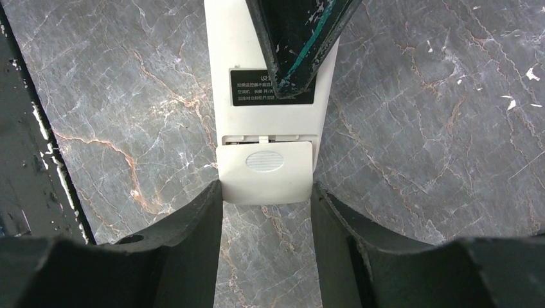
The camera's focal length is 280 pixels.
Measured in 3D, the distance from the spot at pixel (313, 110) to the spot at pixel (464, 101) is 14.3 cm.
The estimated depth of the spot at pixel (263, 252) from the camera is 21.2 cm.
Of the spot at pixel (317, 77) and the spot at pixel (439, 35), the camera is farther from the spot at pixel (439, 35).
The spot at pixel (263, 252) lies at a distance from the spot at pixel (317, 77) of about 14.4 cm.
